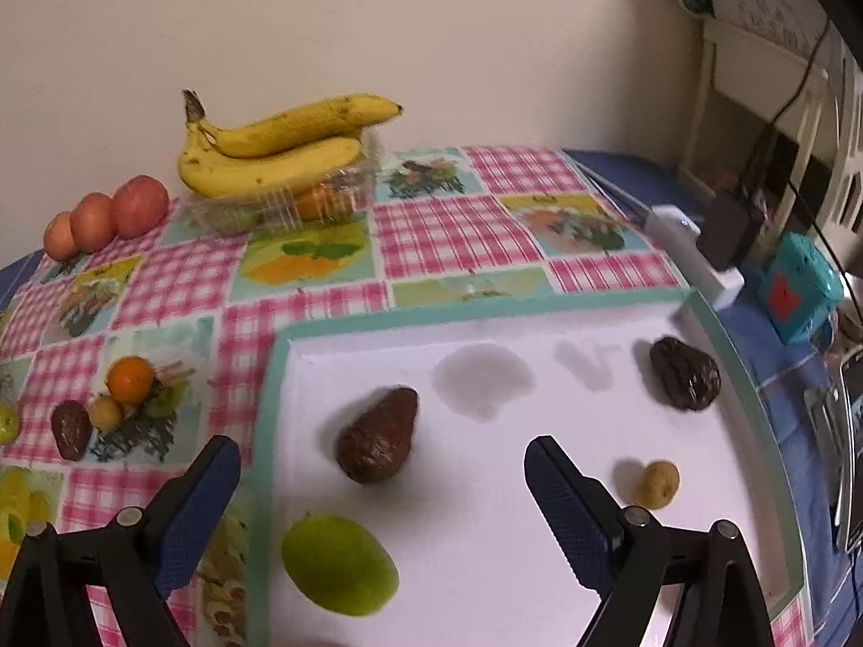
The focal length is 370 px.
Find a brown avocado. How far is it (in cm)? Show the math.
Position in the image: (378, 435)
Edges: (362, 413), (406, 461)
Apparent size = √((406 - 362)² + (461 - 413)²) = 65 px
Physical size ≈ 2.9 cm
Distance from the camera = focal length · physical size / apparent size = 370 · 2.9 / 65 = 16.5 cm
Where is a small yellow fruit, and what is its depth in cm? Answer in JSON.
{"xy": [658, 483], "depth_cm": 12.6}
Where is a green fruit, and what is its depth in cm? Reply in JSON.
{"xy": [339, 564], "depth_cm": 11.5}
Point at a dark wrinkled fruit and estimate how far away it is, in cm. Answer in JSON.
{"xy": [685, 374], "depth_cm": 15.4}
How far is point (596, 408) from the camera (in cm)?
17.6
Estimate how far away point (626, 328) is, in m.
0.21
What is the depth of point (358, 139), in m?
0.30
